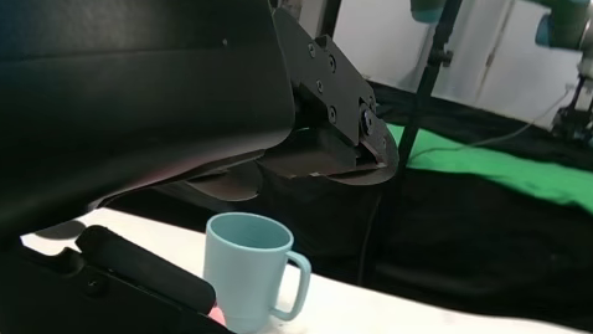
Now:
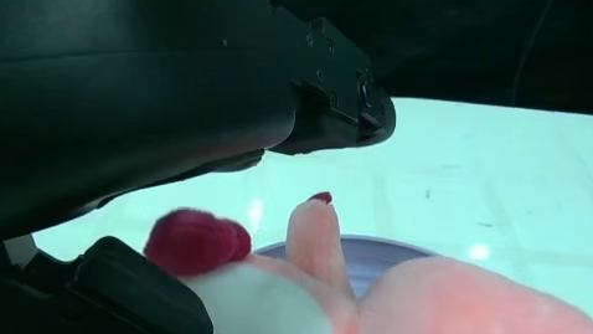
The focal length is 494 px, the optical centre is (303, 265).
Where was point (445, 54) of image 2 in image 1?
[544, 283]
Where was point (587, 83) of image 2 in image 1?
out of view
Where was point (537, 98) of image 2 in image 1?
out of view
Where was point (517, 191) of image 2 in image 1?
out of view
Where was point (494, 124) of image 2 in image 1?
out of view
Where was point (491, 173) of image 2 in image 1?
out of view
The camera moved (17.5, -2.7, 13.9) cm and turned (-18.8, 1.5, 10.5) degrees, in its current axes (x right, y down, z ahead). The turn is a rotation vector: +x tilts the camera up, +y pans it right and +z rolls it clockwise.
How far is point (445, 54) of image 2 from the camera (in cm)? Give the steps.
Match in image 1: (544, 283)
Lens distortion: small
Without the rotation = (544, 283) rotated by (18.8, -1.5, -10.5) degrees = (526, 72)
Shift in x = 526 - 445 = 81 px
Pixels from centre = 526 - 303 = 223 px
Depth = (focal length * move right - pixels from centre * move ahead) / shift = (494 * 17.5 - 223 * 13.9) / 81 = (8645 - 3099.7) / 81 = 5545.3 / 81 = 68.5 cm
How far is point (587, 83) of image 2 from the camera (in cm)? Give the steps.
Match in image 1: out of view, so can't triangulate
Depth ~ 68.5 cm
